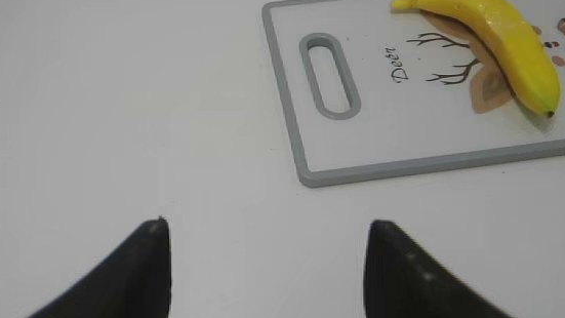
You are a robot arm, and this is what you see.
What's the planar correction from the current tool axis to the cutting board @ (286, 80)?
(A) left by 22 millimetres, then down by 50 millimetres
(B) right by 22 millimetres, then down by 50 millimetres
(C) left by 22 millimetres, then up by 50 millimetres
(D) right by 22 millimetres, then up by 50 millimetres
B
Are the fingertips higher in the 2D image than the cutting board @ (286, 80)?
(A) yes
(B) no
B
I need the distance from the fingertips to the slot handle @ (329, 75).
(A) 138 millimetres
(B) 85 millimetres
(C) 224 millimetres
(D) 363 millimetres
D
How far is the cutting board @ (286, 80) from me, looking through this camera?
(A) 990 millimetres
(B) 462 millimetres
B
